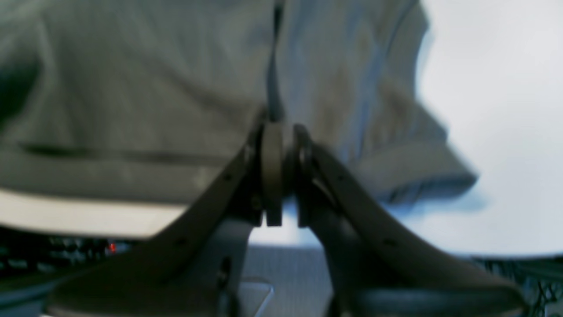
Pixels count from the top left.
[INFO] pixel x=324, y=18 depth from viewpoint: 5.7 inches
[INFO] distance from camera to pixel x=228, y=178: 3.3 inches
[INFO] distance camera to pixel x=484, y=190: 5.3 inches
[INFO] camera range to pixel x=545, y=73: 5.8 inches
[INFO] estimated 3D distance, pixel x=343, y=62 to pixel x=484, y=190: 4.2 inches
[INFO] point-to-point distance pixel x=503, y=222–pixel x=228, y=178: 5.9 inches
